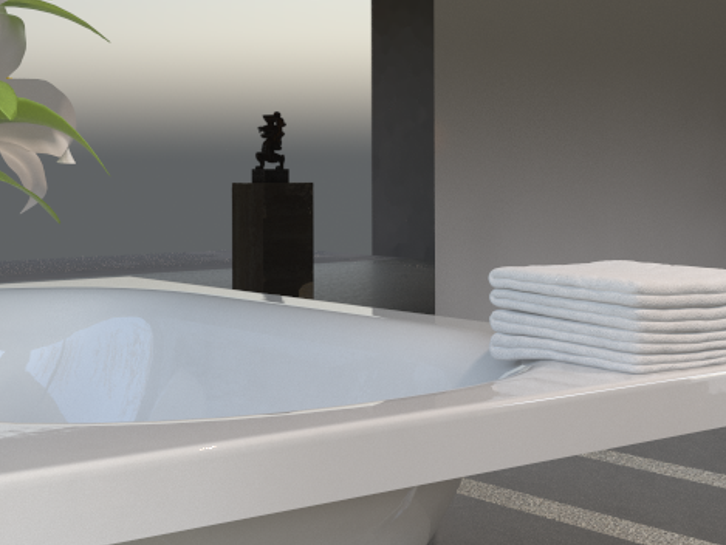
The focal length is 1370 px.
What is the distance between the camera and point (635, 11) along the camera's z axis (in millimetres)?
6525

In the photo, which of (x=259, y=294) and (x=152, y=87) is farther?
(x=152, y=87)

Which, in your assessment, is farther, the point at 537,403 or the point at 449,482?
the point at 449,482

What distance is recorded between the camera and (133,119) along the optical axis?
487 centimetres

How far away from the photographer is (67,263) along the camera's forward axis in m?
4.74

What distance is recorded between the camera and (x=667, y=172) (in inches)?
265

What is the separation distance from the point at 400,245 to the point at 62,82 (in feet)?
5.40

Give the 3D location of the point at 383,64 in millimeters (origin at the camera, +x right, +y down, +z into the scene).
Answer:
(83, -852, 5572)

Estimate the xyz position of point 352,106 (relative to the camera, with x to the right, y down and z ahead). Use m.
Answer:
(-0.04, -0.67, 5.48)

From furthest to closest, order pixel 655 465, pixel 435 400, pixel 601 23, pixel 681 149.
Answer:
pixel 681 149 > pixel 601 23 > pixel 655 465 > pixel 435 400

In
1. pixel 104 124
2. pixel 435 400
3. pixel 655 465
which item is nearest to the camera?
pixel 435 400

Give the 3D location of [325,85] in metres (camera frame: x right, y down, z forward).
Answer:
(-0.15, -0.74, 5.39)

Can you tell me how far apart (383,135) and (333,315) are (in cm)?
298

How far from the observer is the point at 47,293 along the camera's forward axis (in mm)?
3215

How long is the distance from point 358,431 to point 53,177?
3339 millimetres

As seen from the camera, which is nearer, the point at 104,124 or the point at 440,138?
the point at 104,124

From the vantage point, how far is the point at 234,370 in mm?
2815

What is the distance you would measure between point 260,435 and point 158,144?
3568 millimetres

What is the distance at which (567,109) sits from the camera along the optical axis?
247 inches

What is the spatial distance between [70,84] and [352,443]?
11.2ft

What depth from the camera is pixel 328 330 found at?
104 inches

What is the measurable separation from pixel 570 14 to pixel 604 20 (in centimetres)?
23

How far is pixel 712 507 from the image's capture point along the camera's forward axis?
3.24m
